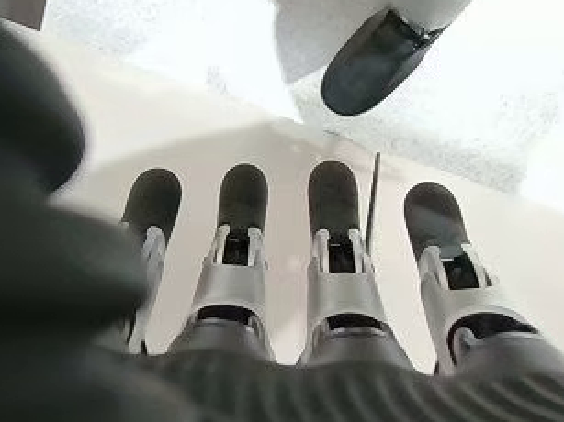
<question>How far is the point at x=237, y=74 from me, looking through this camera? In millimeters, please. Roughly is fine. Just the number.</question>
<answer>553</answer>
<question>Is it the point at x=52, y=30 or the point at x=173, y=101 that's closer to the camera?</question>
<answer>point at x=173, y=101</answer>
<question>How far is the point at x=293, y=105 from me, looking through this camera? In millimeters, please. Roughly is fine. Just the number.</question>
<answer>546</answer>
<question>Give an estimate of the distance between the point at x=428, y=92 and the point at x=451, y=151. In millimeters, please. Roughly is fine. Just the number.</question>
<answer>64</answer>
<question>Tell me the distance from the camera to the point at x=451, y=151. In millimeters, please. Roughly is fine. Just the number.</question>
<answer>566</answer>
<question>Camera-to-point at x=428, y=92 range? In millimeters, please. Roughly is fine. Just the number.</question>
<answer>554</answer>
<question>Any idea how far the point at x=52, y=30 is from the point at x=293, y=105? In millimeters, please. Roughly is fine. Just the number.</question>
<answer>287</answer>
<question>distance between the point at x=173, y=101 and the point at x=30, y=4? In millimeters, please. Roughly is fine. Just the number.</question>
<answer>248</answer>
